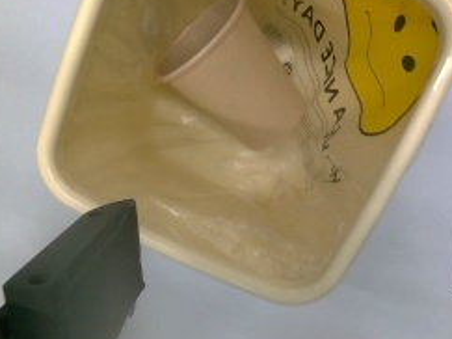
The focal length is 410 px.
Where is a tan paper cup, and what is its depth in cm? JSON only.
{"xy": [244, 88], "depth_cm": 25.5}
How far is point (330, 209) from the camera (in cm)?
22.5
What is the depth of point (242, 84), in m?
0.25
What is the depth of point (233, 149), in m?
0.32
